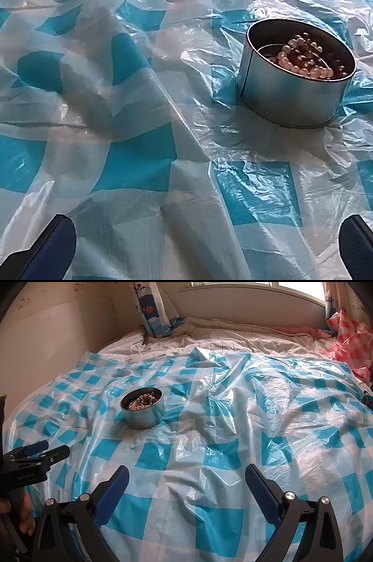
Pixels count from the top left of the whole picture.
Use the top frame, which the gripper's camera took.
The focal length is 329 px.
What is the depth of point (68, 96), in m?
0.268
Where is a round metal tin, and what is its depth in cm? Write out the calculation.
Location: (292, 94)
Opposite edges: (242, 54), (344, 94)
Size in pixels = sqrt((344 - 242)^2 + (94 - 54)^2) = 110 px
Physical size ≈ 8.8 cm
Distance from the camera = focal length * physical size / size in pixels = 329 * 8.8 / 110 = 26.3 cm
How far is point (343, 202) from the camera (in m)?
0.209
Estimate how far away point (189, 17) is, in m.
0.356
